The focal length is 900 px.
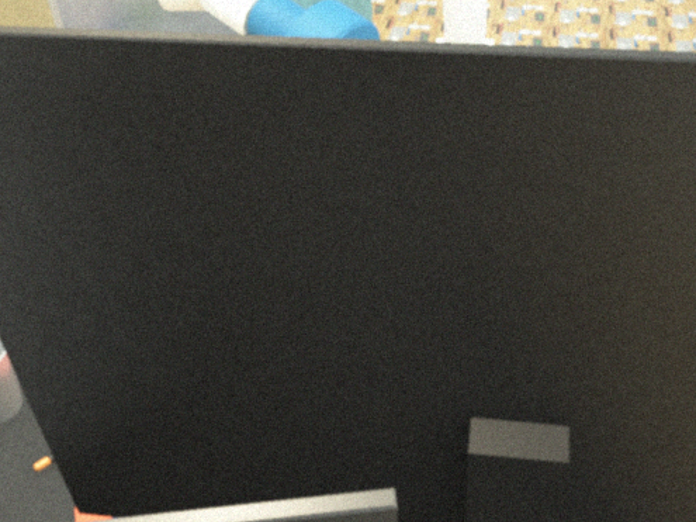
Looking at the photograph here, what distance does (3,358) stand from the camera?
86.2 centimetres

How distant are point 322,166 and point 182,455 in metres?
0.26

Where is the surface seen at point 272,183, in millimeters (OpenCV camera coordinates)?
(-36, -37, 431)

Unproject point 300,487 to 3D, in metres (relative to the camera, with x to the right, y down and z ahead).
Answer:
(-0.031, 0.149, 0.594)

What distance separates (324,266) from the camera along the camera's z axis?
46.1cm

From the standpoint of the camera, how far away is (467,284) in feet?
1.48

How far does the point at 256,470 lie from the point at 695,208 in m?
0.33

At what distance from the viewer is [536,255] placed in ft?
1.42

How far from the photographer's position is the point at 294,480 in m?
0.59

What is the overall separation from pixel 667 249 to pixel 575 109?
0.09 m

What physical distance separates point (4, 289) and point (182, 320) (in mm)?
101

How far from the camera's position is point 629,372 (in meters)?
0.47

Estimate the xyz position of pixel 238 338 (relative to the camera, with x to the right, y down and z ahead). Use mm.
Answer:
(-61, 43, 508)

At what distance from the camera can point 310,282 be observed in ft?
1.54

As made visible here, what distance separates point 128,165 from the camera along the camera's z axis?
17.30 inches

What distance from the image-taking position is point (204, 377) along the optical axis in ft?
1.76
